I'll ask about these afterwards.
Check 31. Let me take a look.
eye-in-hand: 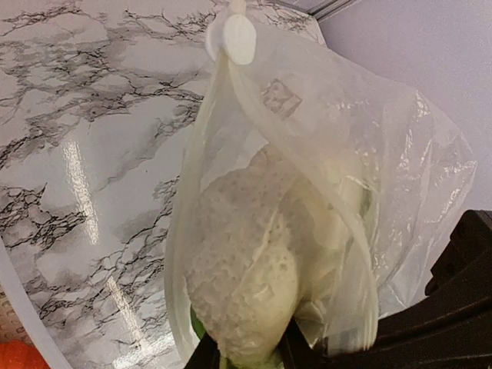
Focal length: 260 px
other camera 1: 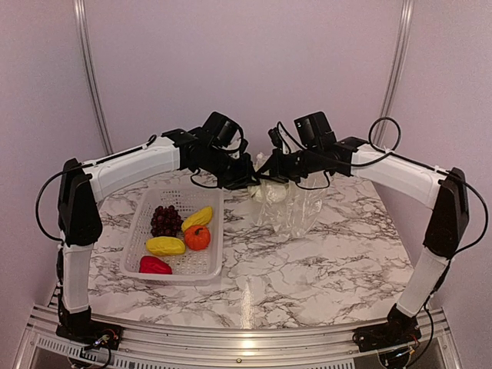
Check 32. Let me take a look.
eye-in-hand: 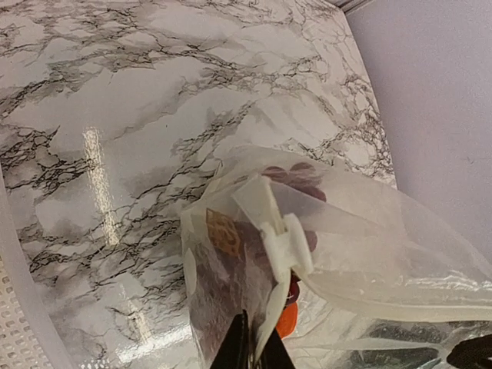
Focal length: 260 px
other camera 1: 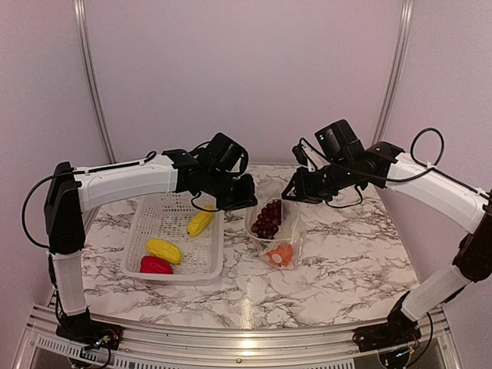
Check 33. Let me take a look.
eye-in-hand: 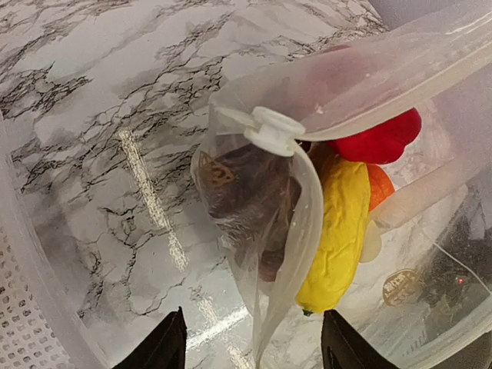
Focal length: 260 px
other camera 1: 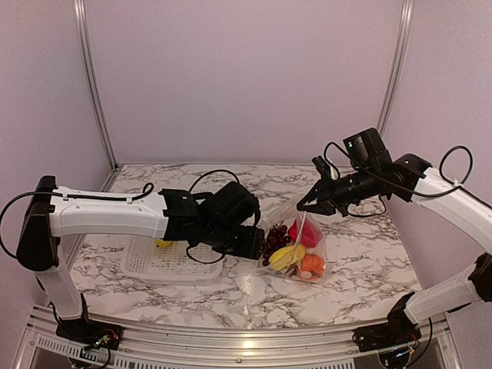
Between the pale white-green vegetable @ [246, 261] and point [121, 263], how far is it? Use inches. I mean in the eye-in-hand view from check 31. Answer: Straight line: 8.7 inches.
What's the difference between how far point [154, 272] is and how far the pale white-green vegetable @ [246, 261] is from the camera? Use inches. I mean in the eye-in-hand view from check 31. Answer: Something like 7.4 inches.
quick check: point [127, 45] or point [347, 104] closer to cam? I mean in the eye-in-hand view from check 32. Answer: Looks like point [127, 45].
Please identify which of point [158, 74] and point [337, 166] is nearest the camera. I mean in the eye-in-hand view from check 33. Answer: Point [337, 166] is closest.
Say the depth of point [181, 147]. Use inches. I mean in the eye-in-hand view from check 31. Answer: 11.7 inches.
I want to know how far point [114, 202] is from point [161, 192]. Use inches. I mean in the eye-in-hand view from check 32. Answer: 1.9 inches
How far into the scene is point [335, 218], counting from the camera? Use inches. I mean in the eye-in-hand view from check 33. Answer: The camera is 5.6 inches from point [335, 218].
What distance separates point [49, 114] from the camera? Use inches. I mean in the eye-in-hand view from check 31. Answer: Point [49, 114] sits about 8.0 inches away.
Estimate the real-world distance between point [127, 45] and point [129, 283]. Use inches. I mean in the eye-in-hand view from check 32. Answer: I'd say 9.8 inches.
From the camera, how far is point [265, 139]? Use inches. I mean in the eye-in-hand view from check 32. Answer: It's roughly 12.8 inches from the lens.
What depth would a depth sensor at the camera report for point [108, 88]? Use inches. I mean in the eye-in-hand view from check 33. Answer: 8.7 inches, roughly.
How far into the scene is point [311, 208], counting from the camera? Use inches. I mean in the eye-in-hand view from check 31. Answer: Somewhere near 3.0 inches.
